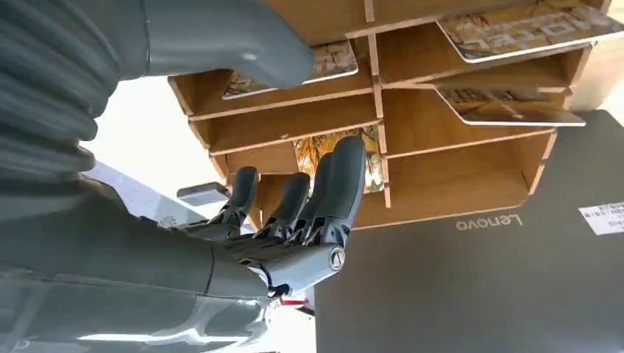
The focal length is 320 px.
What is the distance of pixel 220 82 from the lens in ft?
0.594

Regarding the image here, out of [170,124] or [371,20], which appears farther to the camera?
[170,124]

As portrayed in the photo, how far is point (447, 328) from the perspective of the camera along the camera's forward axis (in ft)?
0.865

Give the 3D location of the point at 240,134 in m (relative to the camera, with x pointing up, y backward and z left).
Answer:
(0.027, -0.193, 0.044)

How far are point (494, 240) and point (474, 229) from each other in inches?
0.79

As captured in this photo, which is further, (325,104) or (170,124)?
(170,124)

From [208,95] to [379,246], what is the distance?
22.4cm

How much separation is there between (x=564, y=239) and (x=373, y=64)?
0.265m

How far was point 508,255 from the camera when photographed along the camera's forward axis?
0.291 meters

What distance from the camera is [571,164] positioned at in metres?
0.336

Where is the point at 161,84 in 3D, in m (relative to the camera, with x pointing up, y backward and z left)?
(0.082, -0.272, 0.130)

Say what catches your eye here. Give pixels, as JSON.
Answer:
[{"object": "card", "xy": [334, 147]}]

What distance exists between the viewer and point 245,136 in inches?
7.54

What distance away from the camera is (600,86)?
33.8 cm

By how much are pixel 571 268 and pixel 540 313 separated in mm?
53

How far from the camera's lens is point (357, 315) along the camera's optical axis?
28.5 centimetres

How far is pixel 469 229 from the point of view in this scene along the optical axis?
314 mm
